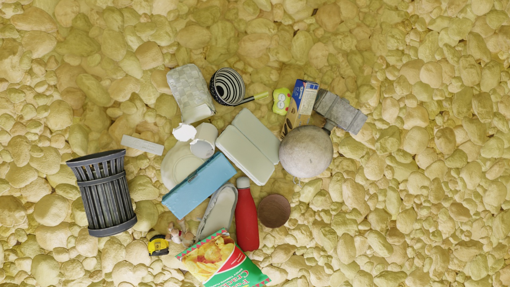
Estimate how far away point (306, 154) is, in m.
1.10
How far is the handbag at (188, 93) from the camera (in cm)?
111.9
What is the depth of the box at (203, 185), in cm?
112.1
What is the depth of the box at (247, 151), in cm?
115.6
